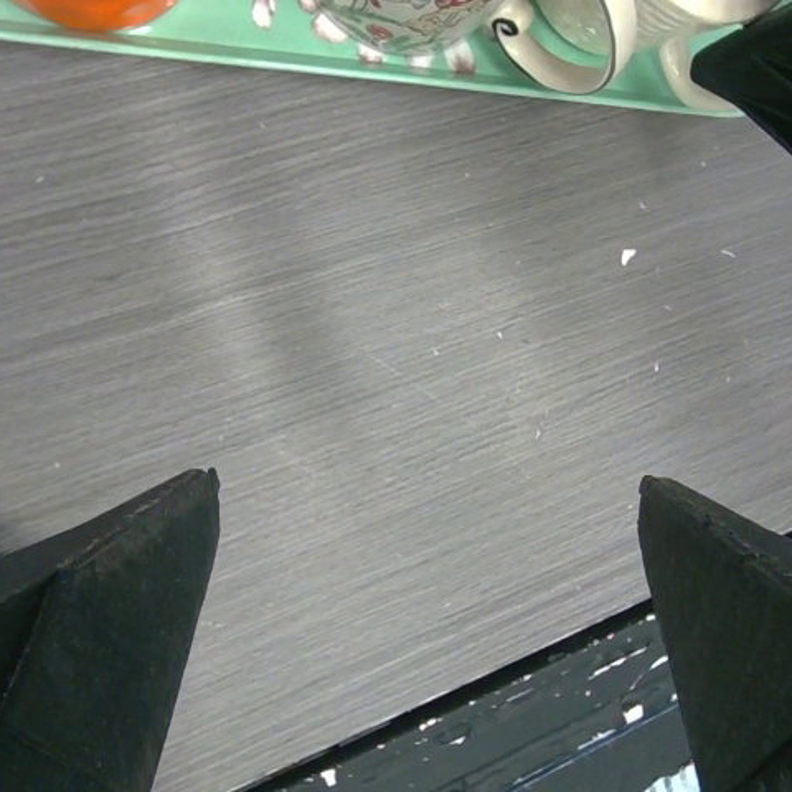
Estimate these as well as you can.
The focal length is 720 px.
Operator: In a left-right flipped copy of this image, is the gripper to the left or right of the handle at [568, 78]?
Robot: right
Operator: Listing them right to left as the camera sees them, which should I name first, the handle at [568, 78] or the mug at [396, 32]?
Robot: the handle
